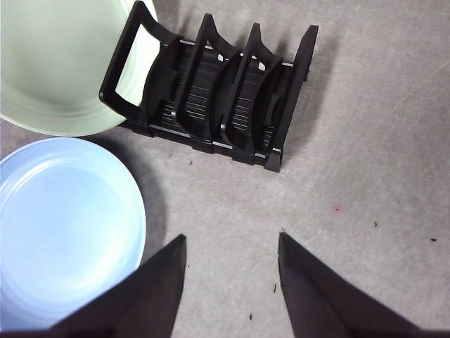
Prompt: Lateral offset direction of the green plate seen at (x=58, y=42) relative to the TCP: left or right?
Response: left

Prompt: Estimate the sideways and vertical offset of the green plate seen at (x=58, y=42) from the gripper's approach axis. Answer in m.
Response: 0.171 to the left, 0.074 up

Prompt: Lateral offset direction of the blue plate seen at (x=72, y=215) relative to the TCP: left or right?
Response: left

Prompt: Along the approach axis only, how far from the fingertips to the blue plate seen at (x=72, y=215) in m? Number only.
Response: 0.195

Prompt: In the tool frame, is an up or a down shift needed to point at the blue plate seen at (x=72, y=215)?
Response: down

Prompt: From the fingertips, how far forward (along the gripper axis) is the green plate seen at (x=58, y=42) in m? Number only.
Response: 0.236

